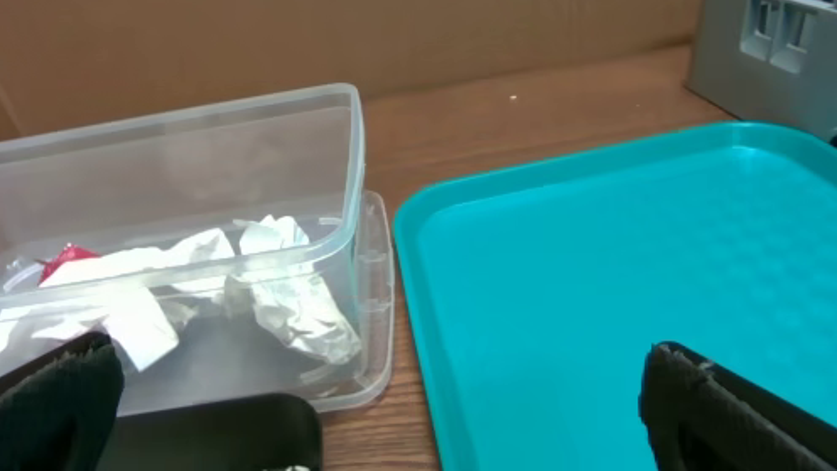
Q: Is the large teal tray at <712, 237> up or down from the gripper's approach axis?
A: down
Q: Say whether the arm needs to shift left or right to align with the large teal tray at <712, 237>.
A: right
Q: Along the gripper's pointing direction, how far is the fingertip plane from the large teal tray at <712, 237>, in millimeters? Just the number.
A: 212
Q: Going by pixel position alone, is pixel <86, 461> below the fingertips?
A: yes
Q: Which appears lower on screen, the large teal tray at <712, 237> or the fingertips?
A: the fingertips
